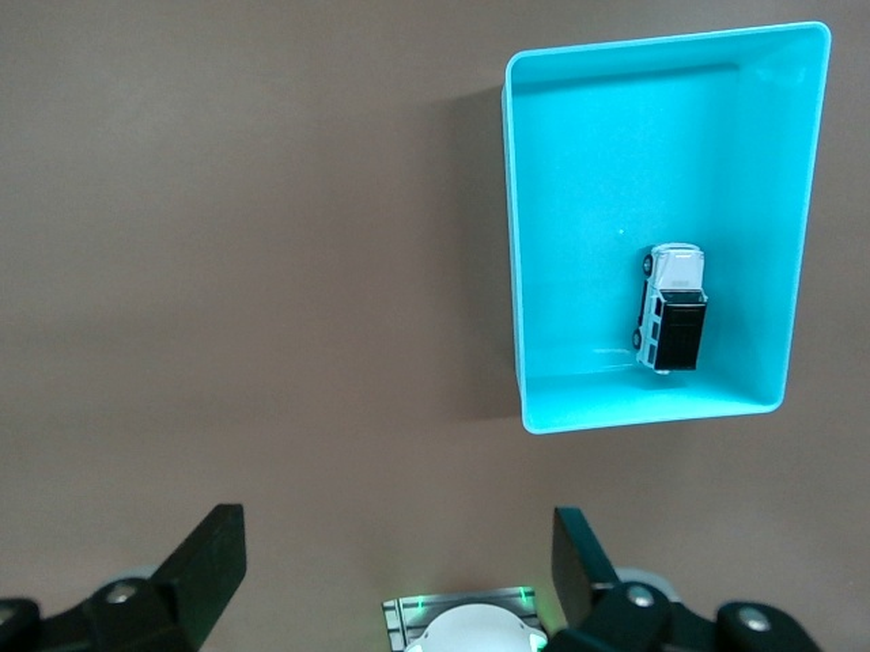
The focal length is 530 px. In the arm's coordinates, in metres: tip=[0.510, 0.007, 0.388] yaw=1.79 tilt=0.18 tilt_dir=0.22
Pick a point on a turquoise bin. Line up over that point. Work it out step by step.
Turquoise bin: pixel (514, 245)
Spot straight below the gripper: (423, 275)
Offset right in the image ≈ 0.077 m
Offset up in the image ≈ 0.043 m
Image right, in the arm's axes = (cos(yaw), sin(yaw)) = (cos(1.79), sin(1.79)) = (-0.217, 0.976)
Image up, in the arm's axes = (-sin(yaw), cos(yaw)) = (-0.976, -0.217)
Move = offset right · image right + offset up · image up = 0.077 · (-0.217, 0.976) + 0.043 · (-0.976, -0.217) = (-0.059, 0.066) m
New position = tip + move = (0.510, 0.007) + (-0.059, 0.066) = (0.451, 0.073) m
Length of the move = √((-0.059)² + 0.066²) = 0.089 m
Lined up before moving (within 0.02 m)? 0.089 ≥ 0.02, so no
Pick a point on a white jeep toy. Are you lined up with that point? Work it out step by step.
White jeep toy: pixel (670, 310)
Spot straight below the gripper: (423, 275)
Offset right in the image ≈ 0.238 m
Offset up in the image ≈ -0.029 m
Image right, in the arm's axes = (cos(yaw), sin(yaw)) = (cos(1.79), sin(1.79)) = (-0.217, 0.976)
Image up, in the arm's axes = (-sin(yaw), cos(yaw)) = (-0.976, -0.217)
Move = offset right · image right + offset up · image up = 0.238 · (-0.217, 0.976) + (-0.029) · (-0.976, -0.217) = (-0.023, 0.239) m
New position = tip + move = (0.510, 0.007) + (-0.023, 0.239) = (0.487, 0.246) m
Length of the move = √((-0.023)² + 0.239²) = 0.240 m
Lined up (within 0.02 m)? 0.240 ≥ 0.02, so no
